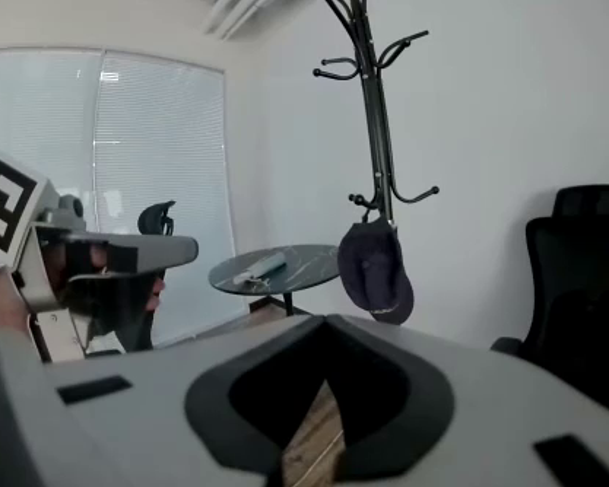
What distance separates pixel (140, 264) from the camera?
14.8 cm

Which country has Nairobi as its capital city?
Kenya

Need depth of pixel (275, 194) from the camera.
191.2 cm

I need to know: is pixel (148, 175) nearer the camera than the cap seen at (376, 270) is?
no

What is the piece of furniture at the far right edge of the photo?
It is a black office chair.

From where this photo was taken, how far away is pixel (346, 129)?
124.1 cm

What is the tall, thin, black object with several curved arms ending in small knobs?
It is a coat rack.

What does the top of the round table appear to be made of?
It appears to be made of dark marble or a marble-patterned material.

